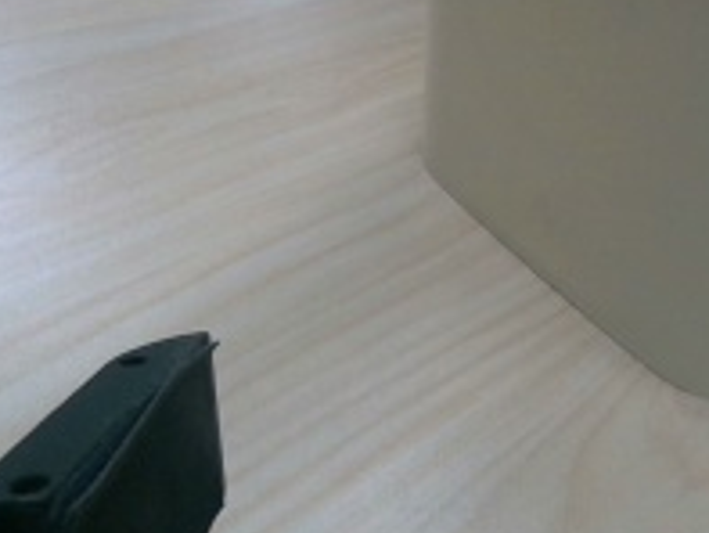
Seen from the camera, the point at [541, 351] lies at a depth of 20.9 centimetres.
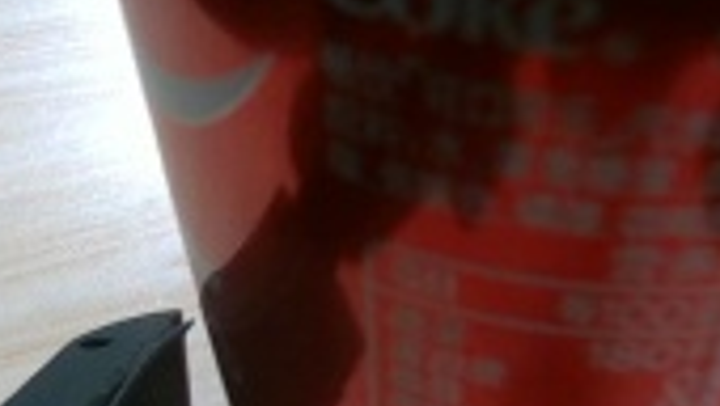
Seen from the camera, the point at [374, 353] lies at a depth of 6.3 centimetres.
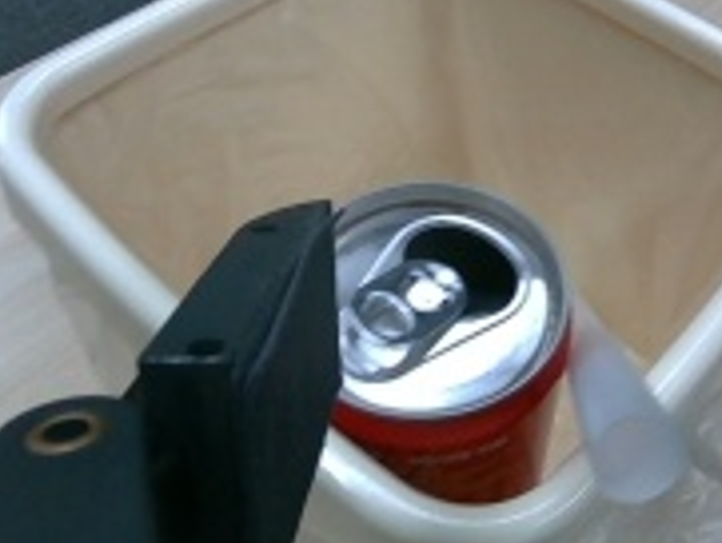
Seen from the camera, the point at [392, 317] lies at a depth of 16.4 centimetres.
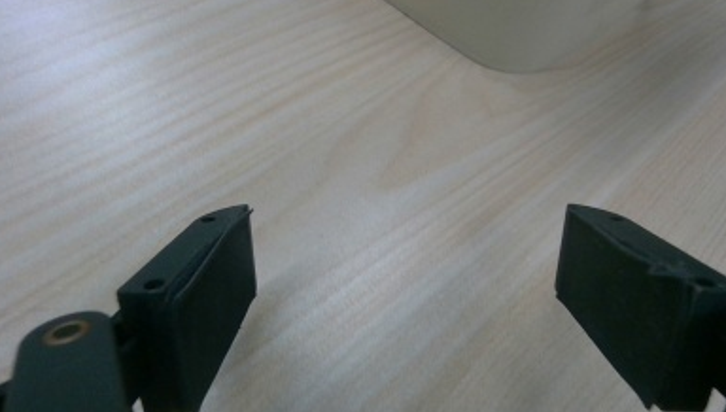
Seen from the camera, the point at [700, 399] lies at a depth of 6.6 centimetres.
